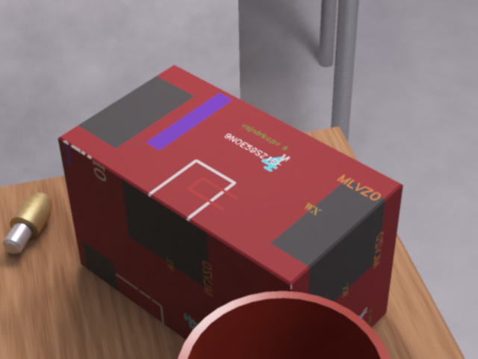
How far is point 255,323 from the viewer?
337mm

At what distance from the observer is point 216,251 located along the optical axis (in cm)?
37.0

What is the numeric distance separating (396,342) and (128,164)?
14.3 cm

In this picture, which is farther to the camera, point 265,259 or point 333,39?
point 333,39

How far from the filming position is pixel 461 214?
5.011 ft

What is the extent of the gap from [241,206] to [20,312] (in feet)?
0.430

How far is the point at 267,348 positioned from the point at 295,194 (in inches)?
2.56

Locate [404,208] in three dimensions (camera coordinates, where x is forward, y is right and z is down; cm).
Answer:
(154.0, 26.5, 4.6)

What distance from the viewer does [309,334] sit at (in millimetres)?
341

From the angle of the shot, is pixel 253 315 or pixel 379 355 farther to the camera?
pixel 253 315

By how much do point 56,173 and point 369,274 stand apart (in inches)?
20.22

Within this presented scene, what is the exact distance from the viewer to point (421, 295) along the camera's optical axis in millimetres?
446

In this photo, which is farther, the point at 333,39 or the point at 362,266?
the point at 333,39

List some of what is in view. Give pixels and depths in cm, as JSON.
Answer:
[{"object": "plug", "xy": [28, 222], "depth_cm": 46.8}]

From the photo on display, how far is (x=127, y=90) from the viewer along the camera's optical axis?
82.4 centimetres

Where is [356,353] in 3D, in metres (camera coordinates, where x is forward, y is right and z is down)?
(0.330, 0.040, 0.060)

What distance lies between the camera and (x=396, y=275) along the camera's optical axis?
45.6cm

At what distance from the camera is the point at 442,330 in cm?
43.0
